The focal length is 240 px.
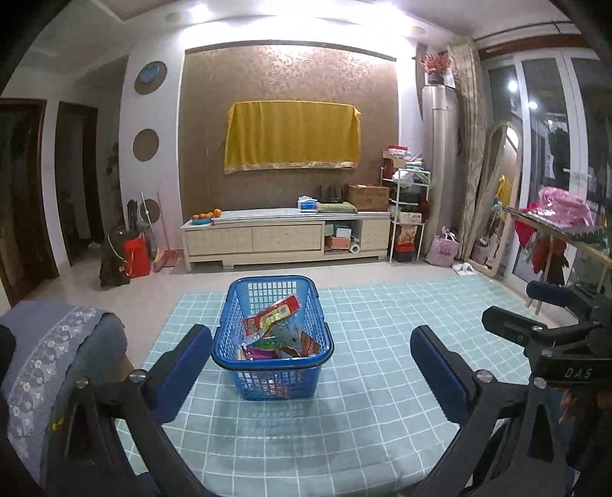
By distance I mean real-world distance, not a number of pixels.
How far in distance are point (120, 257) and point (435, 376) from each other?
6.451 ft

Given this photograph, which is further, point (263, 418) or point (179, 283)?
point (179, 283)

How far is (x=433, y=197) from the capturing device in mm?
1837

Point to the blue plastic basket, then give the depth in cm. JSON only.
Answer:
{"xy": [234, 324], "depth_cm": 41.8}

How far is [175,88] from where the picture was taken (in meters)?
1.32

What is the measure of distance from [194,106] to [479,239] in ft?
9.78

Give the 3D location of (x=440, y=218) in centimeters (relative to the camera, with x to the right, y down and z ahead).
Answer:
(118.7, -33.8, 188.6)

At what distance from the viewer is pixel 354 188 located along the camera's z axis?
6.062 feet

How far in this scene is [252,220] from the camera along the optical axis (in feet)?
5.40

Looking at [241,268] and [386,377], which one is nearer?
[386,377]

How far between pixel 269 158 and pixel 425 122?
4.810ft

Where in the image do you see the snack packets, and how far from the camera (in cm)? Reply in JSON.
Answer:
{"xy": [279, 332], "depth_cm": 46.4}

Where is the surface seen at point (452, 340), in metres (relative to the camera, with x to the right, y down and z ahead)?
(0.356, 0.213, 0.485)

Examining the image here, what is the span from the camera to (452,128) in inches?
62.71

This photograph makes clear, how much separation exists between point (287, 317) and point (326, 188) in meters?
1.71

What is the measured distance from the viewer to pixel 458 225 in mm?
1962

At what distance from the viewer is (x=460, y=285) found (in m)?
0.74

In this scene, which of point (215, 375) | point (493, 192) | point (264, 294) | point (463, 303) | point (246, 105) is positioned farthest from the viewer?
point (493, 192)

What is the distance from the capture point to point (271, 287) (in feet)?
1.70

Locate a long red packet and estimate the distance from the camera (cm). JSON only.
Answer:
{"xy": [272, 314], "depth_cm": 48.4}
